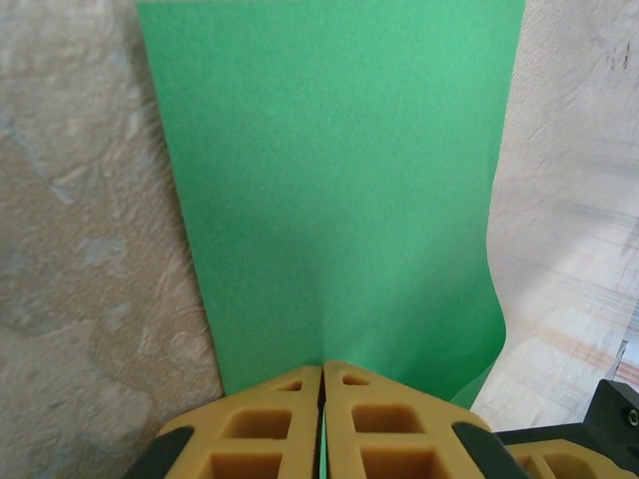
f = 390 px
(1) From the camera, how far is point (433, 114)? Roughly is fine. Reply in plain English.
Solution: Relative to the camera, point (433, 114) sits at a depth of 9 centimetres.
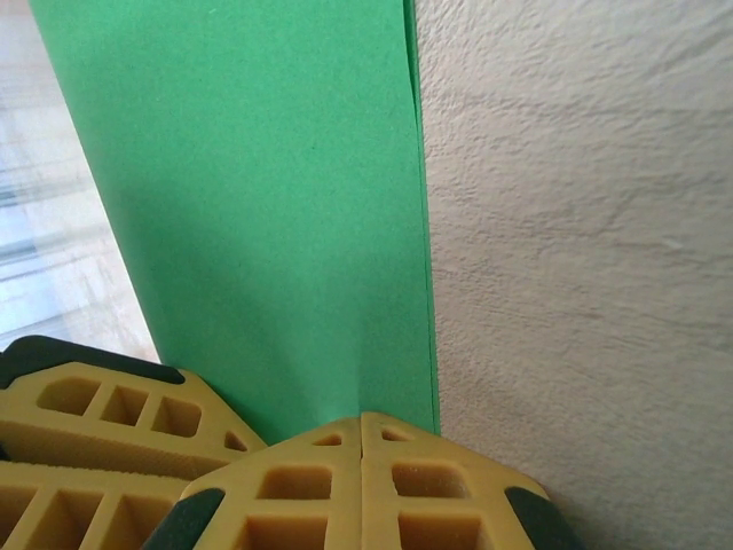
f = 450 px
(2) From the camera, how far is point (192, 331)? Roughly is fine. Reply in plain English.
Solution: Relative to the camera, point (192, 331) sits at a depth of 12 centimetres.
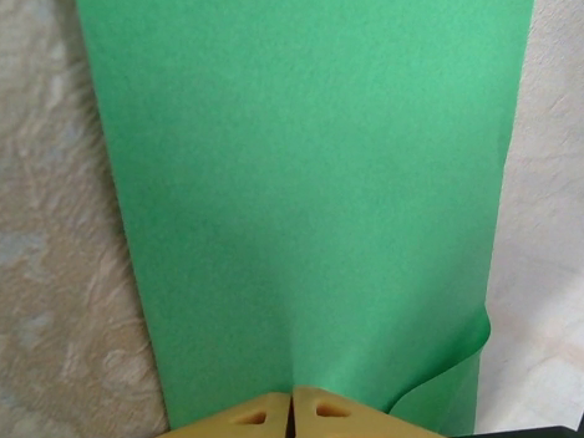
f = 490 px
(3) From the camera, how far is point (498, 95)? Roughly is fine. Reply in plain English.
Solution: Relative to the camera, point (498, 95) sits at a depth of 11 centimetres.
